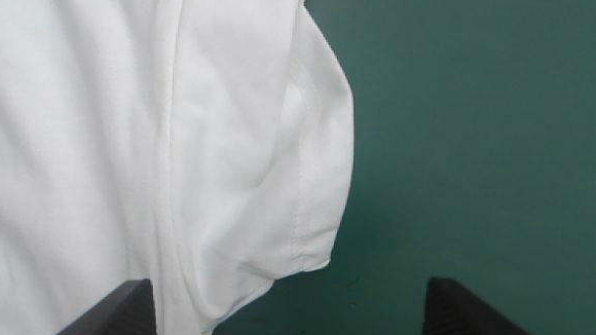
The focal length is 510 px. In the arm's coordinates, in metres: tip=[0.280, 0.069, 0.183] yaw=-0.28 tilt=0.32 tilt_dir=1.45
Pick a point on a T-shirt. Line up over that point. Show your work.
T-shirt: pixel (77, 113)
Going straight down, the gripper lands at: (293, 254)
Offset right in the image ≈ -0.094 m
Offset up in the image ≈ 0.054 m
Image right, in the arm's axes = (cos(yaw), sin(yaw)) = (cos(-0.28), sin(-0.28)) = (0.961, -0.276)
Image up, in the arm's axes = (-sin(yaw), cos(yaw)) = (0.276, 0.961)
Move = offset right · image right + offset up · image up = -0.094 · (0.961, -0.276) + 0.054 · (0.276, 0.961) = (-0.075, 0.078) m
Target = tip + move = (0.280, 0.069) + (-0.075, 0.078) = (0.205, 0.147) m
Length of the move = √((-0.075)² + 0.078²) = 0.108 m
Lined up before the move (within 0.02 m)? 0.108 ≥ 0.02, so no
